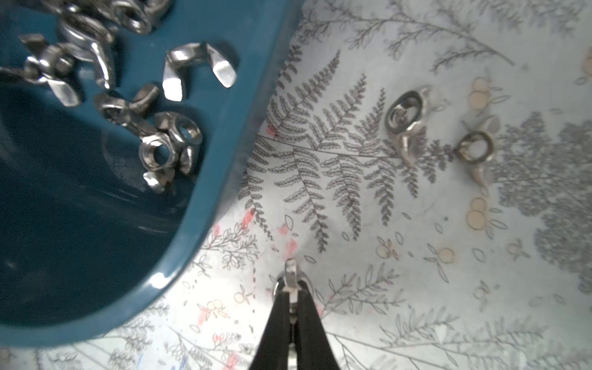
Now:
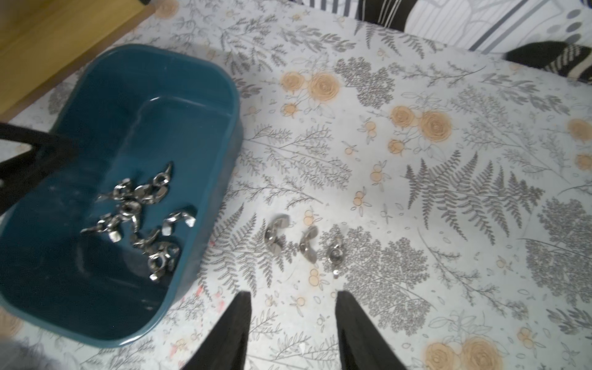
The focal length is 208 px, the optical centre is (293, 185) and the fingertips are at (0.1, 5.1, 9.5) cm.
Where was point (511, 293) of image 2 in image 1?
out of view
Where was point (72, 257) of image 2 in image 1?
out of view
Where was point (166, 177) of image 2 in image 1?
out of view
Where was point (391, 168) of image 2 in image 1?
out of view
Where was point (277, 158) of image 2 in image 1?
out of view
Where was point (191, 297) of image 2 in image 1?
[233, 229]
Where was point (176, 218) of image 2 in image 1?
[192, 52]
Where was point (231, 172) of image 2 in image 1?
out of view
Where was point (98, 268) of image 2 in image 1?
[41, 157]
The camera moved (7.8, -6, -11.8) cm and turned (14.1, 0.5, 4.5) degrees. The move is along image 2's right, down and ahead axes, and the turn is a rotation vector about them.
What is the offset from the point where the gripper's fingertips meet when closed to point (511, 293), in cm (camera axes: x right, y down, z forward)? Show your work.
In image 1: out of view, so can't triangulate
Estimated depth ≈ 21.8 cm
Right of the camera ≈ 22.9 cm
Down from the camera ≈ 10.6 cm
Offset = (right, down, depth) − fingertips = (22.9, 10.6, 21.8) − (0.1, 5.1, 9.5) = (22.8, 5.5, 12.3) cm
Would closing now pinch that exact spot? no
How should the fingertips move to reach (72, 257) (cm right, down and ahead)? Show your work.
In image 1: out of view, so can't triangulate
Estimated depth ≈ 22.0 cm
Right of the camera ≈ -23.4 cm
Down from the camera ≈ 7.1 cm
Offset = (right, down, depth) − fingertips = (-23.4, 7.1, 22.0) − (0.1, 5.1, 9.5) = (-23.5, 2.0, 12.5) cm
Would closing now pinch that exact spot? no
